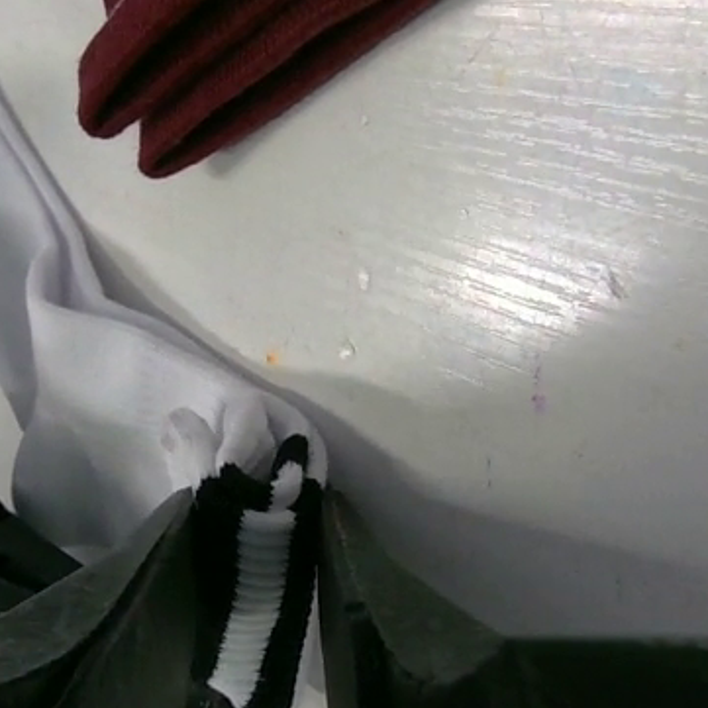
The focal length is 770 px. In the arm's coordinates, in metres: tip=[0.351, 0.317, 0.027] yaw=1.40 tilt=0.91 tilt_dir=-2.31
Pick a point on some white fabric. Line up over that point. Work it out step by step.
White fabric: pixel (128, 414)
Going straight down, the gripper lands at: (310, 483)
Gap right in the picture ~ -0.047 m
Gap up in the picture ~ 0.004 m
Picture right, in the arm's axes = (cos(yaw), sin(yaw)) = (cos(1.40), sin(1.40)) = (0.170, 0.985)
Picture up, in the arm's axes = (-sin(yaw), cos(yaw)) = (-0.985, 0.170)
Move = gap right * picture right + gap up * picture up = -0.047 * (0.170, 0.985) + 0.004 * (-0.985, 0.170) = (-0.012, -0.046) m
Target = tip + move = (0.351, 0.317) + (-0.012, -0.046) = (0.339, 0.271) m
Length of the move = sqrt((-0.012)**2 + (-0.046)**2) = 0.048 m
Already lined up (within 0.02 m)? 0.048 >= 0.02, so no
